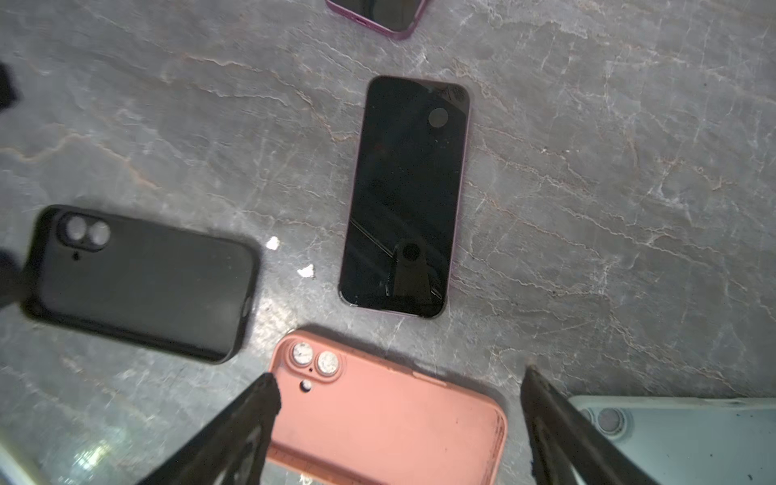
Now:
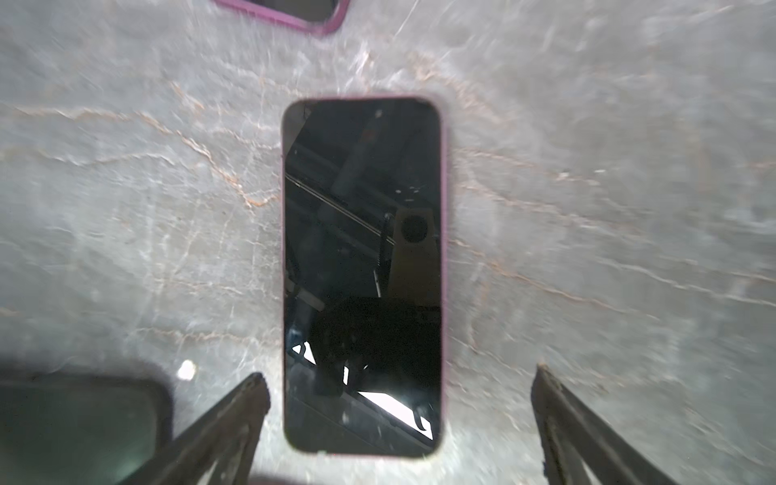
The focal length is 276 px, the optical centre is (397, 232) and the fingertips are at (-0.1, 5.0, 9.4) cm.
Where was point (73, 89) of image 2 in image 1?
[227, 47]
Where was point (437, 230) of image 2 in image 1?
[458, 169]
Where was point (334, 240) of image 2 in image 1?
[390, 166]
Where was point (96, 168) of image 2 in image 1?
[233, 100]
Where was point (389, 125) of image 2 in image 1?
[435, 99]
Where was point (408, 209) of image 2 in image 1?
[441, 153]
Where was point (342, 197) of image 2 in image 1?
[397, 140]
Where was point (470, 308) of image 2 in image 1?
[472, 228]
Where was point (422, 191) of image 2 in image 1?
[451, 143]
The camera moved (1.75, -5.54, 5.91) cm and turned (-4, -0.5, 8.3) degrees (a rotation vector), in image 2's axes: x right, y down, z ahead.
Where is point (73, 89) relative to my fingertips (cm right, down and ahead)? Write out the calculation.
Same point in image 1: (227, 47)
Lens distortion: small
Corrected for the turn = (227, 47) rotated by (4, 0.5, -8.3) degrees = (195, 47)
Shift in x = 195 - 73 = 122 px
Pixels from centre = 195 - 397 = -202 px
Depth = (focal length * move right - pixels from centre * move ahead) / shift = (276 * 1.75 - (-202) * 5.91) / 122 = (483 - (-1193.82)) / 122 = 1676.82 / 122 = 13.7 cm
Right of the camera ~ -16.2 cm
Down from the camera ~ -6.7 cm
From the fingertips = (right, down, depth) - fingertips = (-16.2, -6.7, 13.7) - (-0.1, 5.0, 9.4) = (-16.1, -11.7, 4.3) cm
Between the fingers? no
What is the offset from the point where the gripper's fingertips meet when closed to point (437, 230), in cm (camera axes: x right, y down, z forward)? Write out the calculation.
Same point in image 1: (458, 169)
Lens distortion: small
Corrected for the turn = (458, 169) rotated by (4, 0.5, -8.3) degrees = (450, 140)
Shift in y = 140 - 230 = -90 px
Pixels from centre = 140 - 232 = -92 px
Depth = (focal length * move down - pixels from centre * move ahead) / shift = (276 * (-5.54) - (-92) * 5.91) / (-90) = (-1529.04 - (-543.72)) / (-90) = -985.32 / (-90) = 10.9 cm
Right of the camera = (x - centre x) * depth / focal length = (437 - 397) * 10.9 / 276 = 1.6 cm
Down from the camera = (y - centre y) * depth / focal length = (230 - 232) * 10.9 / 276 = -0.1 cm
From the fingertips = (right, down, depth) - fingertips = (1.6, -0.1, 10.9) - (-0.1, 5.0, 9.4) = (1.7, -5.1, 1.5) cm
Between the fingers? no
